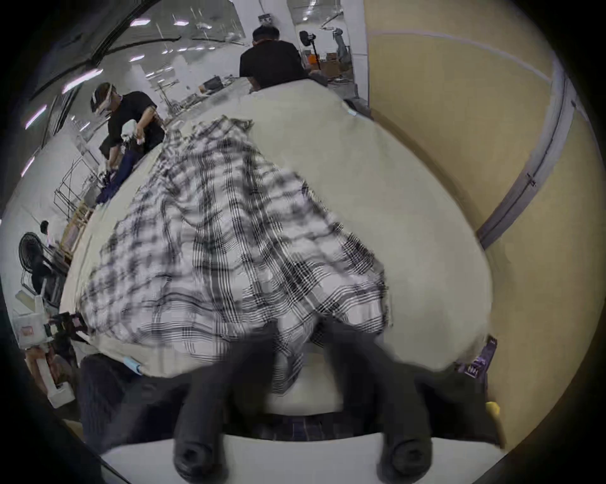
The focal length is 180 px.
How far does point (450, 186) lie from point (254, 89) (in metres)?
1.484

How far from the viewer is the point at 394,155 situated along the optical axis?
0.225m

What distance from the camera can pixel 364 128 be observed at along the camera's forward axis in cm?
29.1

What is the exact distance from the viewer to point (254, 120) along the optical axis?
1.443 ft

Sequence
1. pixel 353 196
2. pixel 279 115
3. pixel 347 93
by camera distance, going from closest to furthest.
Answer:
pixel 353 196, pixel 279 115, pixel 347 93

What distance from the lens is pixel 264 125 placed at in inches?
15.48

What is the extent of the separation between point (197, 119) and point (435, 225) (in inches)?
45.03

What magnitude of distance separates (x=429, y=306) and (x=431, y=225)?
0.082m

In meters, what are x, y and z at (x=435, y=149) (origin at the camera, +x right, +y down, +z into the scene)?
(0.504, -0.354, 0.500)

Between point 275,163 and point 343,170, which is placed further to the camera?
point 275,163

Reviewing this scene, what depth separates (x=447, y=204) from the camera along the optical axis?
162mm

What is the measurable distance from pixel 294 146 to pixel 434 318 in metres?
0.319

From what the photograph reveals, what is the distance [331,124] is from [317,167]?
0.570ft

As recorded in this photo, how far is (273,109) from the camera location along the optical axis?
1.532 feet

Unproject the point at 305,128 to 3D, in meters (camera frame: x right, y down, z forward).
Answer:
(0.005, -0.244, 0.333)

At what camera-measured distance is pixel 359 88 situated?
1.336m

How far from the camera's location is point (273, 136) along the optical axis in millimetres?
337

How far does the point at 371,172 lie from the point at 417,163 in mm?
79

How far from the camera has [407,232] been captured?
0.515 ft

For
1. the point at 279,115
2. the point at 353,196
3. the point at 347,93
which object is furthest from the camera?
the point at 347,93

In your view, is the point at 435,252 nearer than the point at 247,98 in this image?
Yes

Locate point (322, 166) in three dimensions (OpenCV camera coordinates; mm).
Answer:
(27, -108, 238)

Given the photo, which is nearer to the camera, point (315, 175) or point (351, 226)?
point (351, 226)
